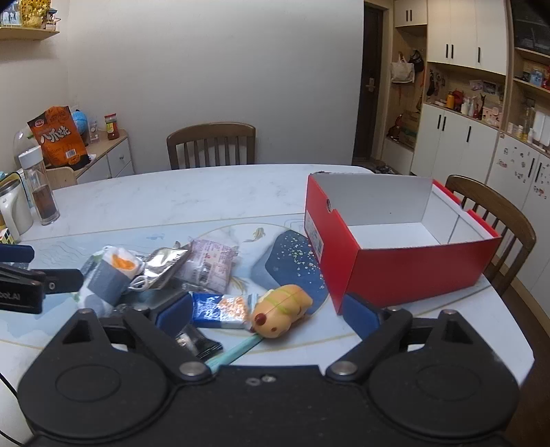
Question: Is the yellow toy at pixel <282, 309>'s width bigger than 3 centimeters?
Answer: yes

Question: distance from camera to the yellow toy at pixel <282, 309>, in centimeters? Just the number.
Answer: 26.7

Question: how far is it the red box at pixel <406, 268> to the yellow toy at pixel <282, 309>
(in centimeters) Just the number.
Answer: 15.6

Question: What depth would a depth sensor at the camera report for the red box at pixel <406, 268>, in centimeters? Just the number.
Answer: 27.5

